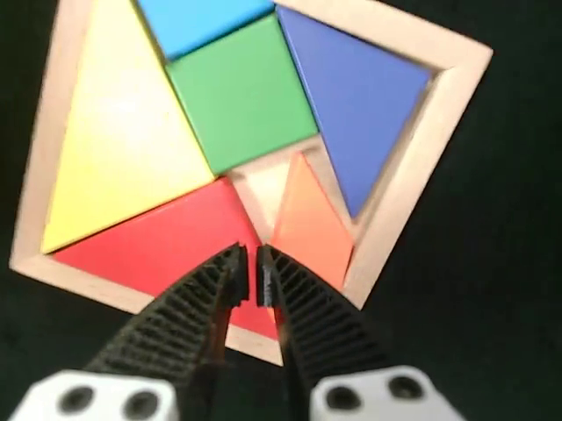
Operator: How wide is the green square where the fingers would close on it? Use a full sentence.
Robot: From the image, the width of the green square is estimated at 36 millimeters.
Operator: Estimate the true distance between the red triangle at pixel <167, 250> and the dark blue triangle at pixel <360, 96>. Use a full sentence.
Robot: As the crow flies, the red triangle at pixel <167, 250> to the dark blue triangle at pixel <360, 96> is 81 millimeters.
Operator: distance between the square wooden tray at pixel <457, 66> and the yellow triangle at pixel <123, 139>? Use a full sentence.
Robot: The segment joining the square wooden tray and the yellow triangle at pixel <123, 139> has a length of 102 millimeters.
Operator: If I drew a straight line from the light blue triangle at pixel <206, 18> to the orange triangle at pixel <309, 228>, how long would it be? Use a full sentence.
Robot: The vector from the light blue triangle at pixel <206, 18> to the orange triangle at pixel <309, 228> has a length of 72 millimeters.
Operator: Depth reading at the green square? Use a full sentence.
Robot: The z-distance from the camera to the green square is 122 millimeters.
